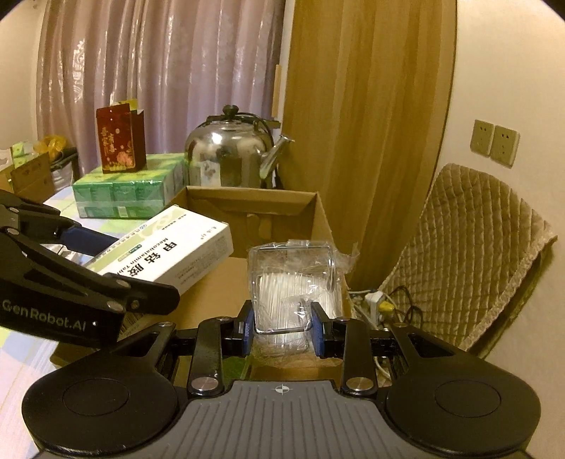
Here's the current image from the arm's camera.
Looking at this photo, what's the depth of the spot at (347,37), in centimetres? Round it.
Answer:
52
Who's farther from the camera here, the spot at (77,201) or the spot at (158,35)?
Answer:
spot at (158,35)
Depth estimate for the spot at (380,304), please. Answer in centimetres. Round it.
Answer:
74
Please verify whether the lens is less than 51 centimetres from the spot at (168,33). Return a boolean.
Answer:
False
